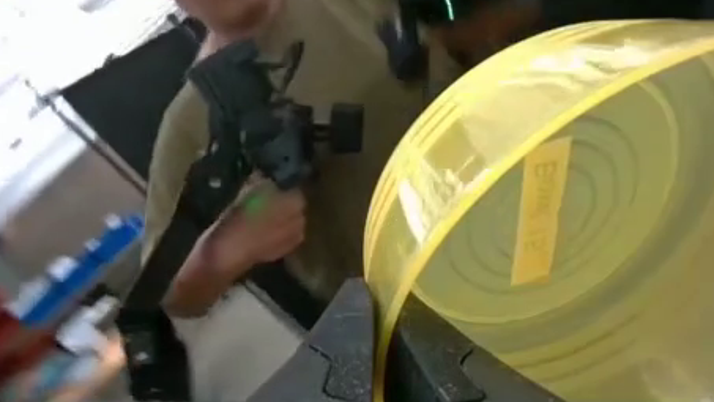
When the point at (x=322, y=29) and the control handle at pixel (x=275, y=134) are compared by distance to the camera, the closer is the control handle at pixel (x=275, y=134).
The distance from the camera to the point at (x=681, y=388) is 14.5 centimetres.
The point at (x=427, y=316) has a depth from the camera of 8.7 centimetres.
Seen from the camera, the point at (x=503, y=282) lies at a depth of 14.8 centimetres.
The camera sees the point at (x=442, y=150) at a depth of 10.0 centimetres.
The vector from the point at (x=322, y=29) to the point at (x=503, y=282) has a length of 60.0 centimetres.
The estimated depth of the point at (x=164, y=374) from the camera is 51.1 centimetres.
